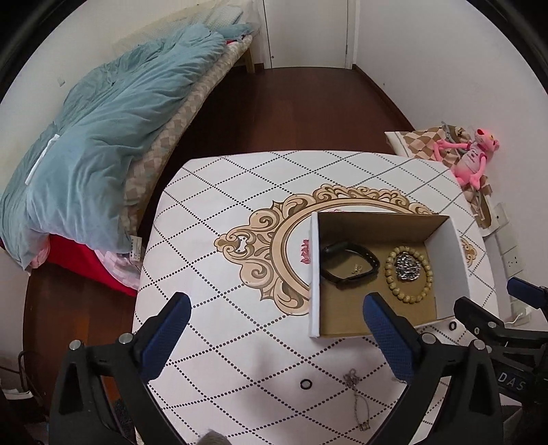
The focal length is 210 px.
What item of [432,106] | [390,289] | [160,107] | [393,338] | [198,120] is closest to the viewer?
[393,338]

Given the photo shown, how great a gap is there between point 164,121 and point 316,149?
30.09 inches

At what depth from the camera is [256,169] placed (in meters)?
0.338

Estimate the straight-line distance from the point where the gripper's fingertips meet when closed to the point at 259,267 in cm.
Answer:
12.8

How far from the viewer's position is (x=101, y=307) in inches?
26.36

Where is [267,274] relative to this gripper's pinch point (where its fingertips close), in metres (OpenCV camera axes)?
(-0.009, 0.016, 0.121)

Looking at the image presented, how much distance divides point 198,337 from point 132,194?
1.113 ft

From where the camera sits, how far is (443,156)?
0.617m

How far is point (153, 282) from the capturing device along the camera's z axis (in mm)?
255

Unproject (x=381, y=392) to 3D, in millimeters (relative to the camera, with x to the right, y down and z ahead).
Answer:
(122, 185, 166)

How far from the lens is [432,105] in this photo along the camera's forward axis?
707 millimetres

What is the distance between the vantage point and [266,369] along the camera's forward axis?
0.645 feet

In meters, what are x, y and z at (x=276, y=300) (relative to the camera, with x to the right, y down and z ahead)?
(0.002, 0.079, 0.235)

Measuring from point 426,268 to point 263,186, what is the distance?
266 mm

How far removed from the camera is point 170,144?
0.475 m

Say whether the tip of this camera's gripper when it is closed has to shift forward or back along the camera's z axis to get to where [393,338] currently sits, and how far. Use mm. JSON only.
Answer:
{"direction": "back", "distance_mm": 58}

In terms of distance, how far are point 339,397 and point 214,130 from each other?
4.458 feet

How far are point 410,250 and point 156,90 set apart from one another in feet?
2.153

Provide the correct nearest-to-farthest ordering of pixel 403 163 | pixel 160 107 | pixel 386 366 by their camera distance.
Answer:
1. pixel 386 366
2. pixel 403 163
3. pixel 160 107

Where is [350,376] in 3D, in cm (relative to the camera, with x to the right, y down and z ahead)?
(8.3, 16.1, 18.3)

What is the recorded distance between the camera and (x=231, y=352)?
0.208 metres

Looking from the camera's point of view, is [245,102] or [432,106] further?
[245,102]

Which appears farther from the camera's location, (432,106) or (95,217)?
(432,106)

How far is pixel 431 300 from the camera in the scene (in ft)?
0.683

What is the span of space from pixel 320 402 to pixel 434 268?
21.9 cm

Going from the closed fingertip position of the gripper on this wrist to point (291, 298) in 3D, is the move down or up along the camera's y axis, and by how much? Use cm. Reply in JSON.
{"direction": "down", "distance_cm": 4.2}

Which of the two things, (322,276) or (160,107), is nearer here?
(322,276)
